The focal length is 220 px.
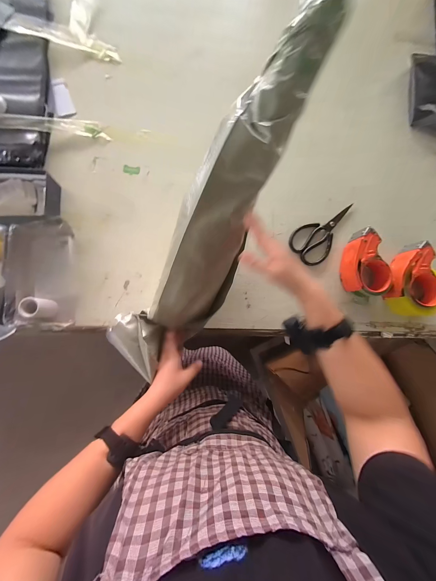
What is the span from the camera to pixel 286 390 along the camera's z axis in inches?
35.26

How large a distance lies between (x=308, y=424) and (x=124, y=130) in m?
1.258

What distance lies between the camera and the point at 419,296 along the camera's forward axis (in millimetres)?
558

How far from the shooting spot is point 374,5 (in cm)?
61.4

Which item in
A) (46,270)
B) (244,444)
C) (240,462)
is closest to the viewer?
(240,462)

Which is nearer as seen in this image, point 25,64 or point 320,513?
point 320,513

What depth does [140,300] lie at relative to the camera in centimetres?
51.8

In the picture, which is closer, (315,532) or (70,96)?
(315,532)

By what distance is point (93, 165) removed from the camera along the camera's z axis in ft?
1.755

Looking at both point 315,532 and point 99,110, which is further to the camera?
point 99,110

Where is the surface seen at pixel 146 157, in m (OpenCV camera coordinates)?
(-0.183, -0.341, 0.557)

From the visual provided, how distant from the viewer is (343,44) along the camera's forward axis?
2.058 feet

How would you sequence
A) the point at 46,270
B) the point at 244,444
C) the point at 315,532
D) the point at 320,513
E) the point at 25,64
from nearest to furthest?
the point at 315,532 < the point at 320,513 < the point at 244,444 < the point at 46,270 < the point at 25,64

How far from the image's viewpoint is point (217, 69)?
62.6 centimetres

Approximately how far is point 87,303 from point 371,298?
0.700 m

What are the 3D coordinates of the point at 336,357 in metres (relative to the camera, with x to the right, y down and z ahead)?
(0.179, 0.101, 0.337)

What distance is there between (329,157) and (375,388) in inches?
24.02

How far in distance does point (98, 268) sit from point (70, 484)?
1.277 feet

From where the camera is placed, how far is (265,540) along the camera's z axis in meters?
0.187

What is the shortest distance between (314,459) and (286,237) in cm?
98.6

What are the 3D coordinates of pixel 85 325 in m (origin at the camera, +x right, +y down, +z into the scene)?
(-0.302, 0.078, 0.499)

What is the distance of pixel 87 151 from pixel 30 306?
0.392 metres

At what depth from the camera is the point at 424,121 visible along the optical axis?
64.1cm
